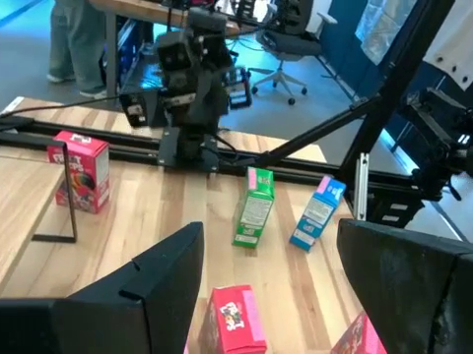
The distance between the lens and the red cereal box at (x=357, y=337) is 371 millimetres.
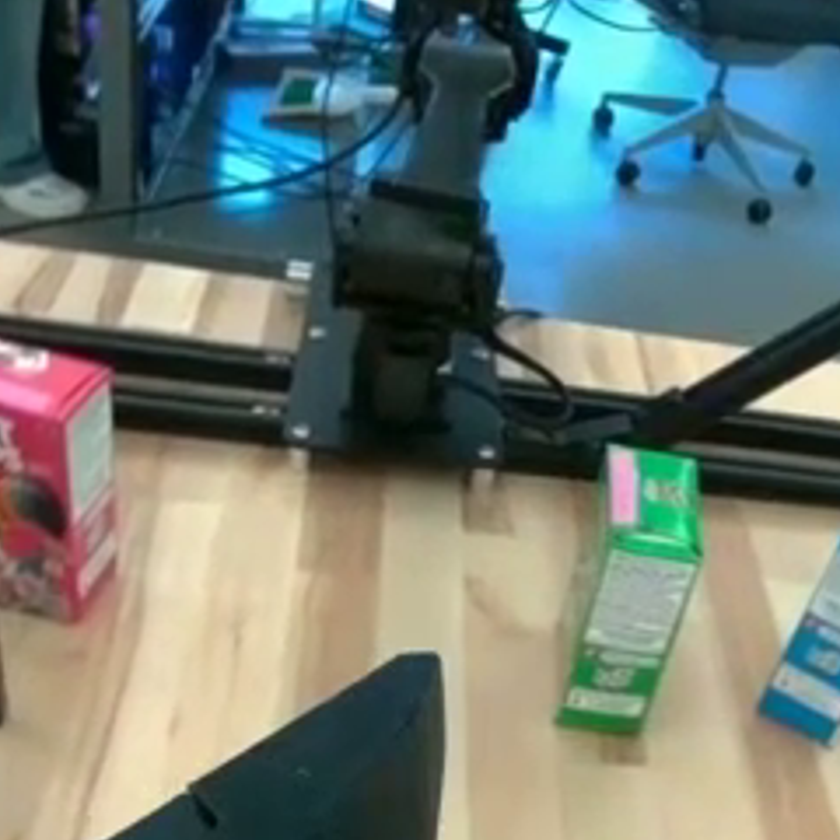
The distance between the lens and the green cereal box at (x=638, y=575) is 493 millimetres.
